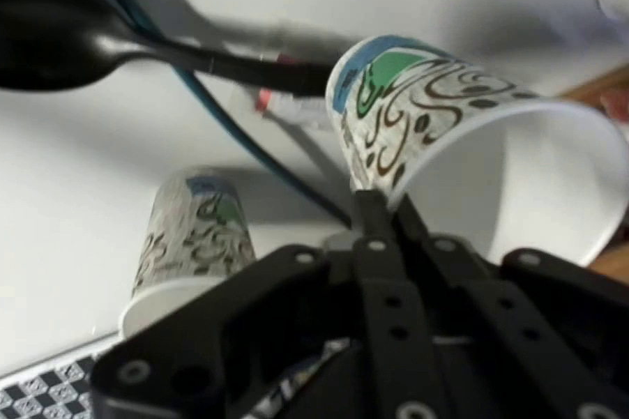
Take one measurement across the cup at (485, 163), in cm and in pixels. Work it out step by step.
Physical size ~ 12.2 cm
Endpoints: (327, 102), (621, 216)
Apparent size = sqrt((621 - 327)**2 + (216 - 102)**2) = 315 px
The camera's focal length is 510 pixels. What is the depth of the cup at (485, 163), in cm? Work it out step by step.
Distance from the camera = focal length * physical size / apparent size = 510 * 12.2 / 315 = 19.8 cm
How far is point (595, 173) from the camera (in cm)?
17.3
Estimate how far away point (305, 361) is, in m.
0.120
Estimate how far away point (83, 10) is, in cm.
25.5
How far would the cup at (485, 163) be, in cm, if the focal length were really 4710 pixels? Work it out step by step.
Distance from the camera = focal length * physical size / apparent size = 4710 * 12.2 / 315 = 182.4 cm
